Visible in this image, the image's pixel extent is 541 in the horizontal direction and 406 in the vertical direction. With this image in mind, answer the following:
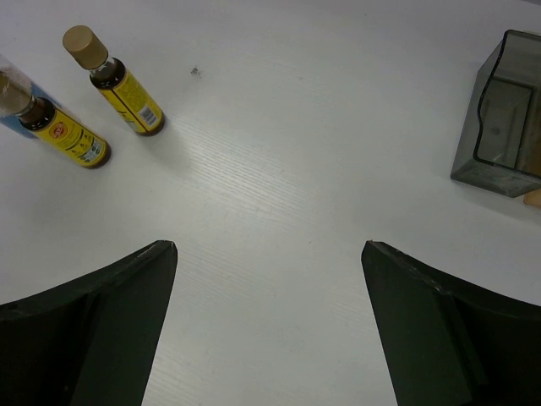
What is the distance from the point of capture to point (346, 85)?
16.56 inches

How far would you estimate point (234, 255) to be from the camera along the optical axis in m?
0.373

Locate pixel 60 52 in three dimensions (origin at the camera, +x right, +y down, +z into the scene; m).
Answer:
(-0.296, -0.212, 0.470)

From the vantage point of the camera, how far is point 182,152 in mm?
413

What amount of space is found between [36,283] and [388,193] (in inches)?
16.50

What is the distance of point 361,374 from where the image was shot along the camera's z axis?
13.05 inches

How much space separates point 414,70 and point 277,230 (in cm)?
26.8

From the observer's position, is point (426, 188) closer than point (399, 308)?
No

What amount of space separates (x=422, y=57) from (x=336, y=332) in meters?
0.353

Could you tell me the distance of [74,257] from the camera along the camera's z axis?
1.269 ft

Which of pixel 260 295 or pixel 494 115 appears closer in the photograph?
pixel 260 295

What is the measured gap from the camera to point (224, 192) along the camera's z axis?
394 millimetres

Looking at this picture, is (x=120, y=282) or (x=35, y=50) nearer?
(x=120, y=282)

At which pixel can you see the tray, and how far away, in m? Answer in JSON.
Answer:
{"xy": [499, 127], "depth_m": 0.389}

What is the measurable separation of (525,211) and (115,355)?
1.390 feet

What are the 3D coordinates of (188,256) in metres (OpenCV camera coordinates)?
(-0.090, 0.062, 0.377)

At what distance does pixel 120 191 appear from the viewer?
40.5cm

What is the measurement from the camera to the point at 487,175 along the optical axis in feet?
1.110
